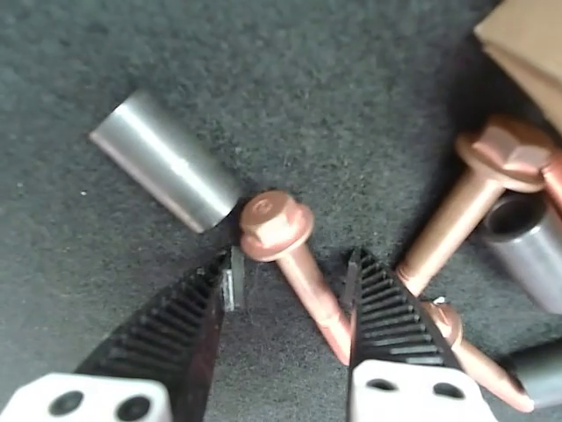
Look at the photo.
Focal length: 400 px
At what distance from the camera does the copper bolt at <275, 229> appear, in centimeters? The z-distance from the camera to the copper bolt at <275, 229> is 9.7 centimeters.
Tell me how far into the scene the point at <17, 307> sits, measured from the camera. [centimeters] From where the picture was taken, the point at <17, 307> is about 15.3 centimeters away.
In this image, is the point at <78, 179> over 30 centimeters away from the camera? No.
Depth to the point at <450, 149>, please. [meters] From where the picture was taken, the point at <450, 149> is about 0.091 meters away.
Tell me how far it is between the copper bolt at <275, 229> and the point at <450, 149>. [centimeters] Going straight from the copper bolt at <275, 229> to the point at <450, 149> covers 4.4 centimeters.
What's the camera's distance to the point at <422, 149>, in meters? The point at <422, 149> has a depth from the camera of 0.091 meters.
